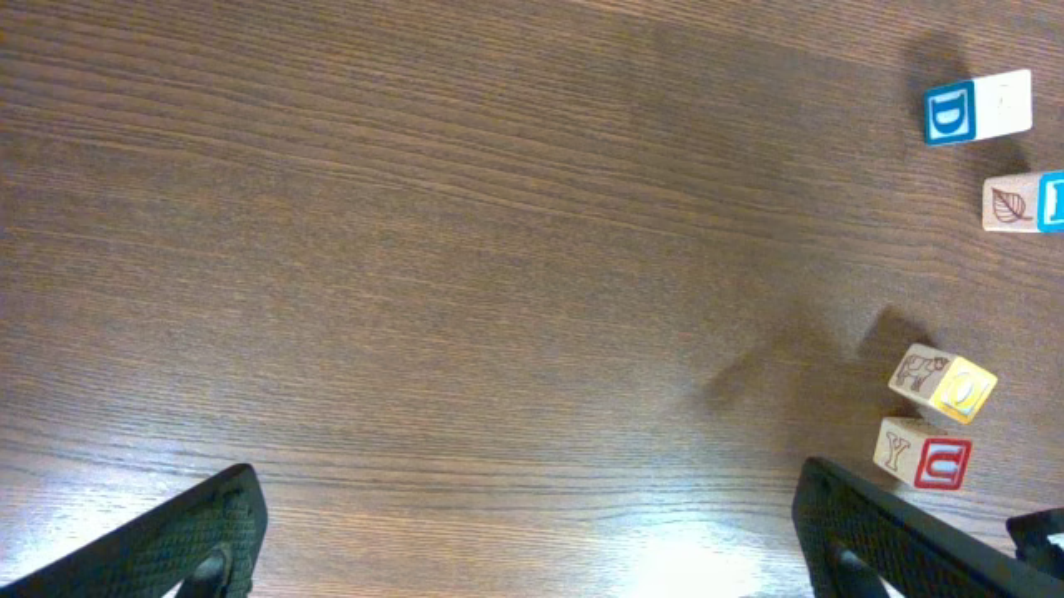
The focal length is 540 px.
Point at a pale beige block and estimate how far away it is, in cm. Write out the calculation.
Position in the image: (1009, 191)
Opposite edges: (1013, 175), (1013, 231)
Size in pixels = 231 - 175 = 56 px
Physical size: about 3.0 cm
Depth = focal length * physical size / size in pixels = 540 * 3.0 / 56 = 28.9 cm
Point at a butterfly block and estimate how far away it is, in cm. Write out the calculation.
Position in the image: (940, 381)
Opposite edges: (930, 405), (955, 355)
Size in pixels = sqrt((955 - 930)^2 + (405 - 355)^2) = 56 px
Physical size: about 3.0 cm
Depth = focal length * physical size / size in pixels = 540 * 3.0 / 56 = 28.9 cm
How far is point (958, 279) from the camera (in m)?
0.314
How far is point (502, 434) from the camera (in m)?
0.297
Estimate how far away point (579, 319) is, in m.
0.292
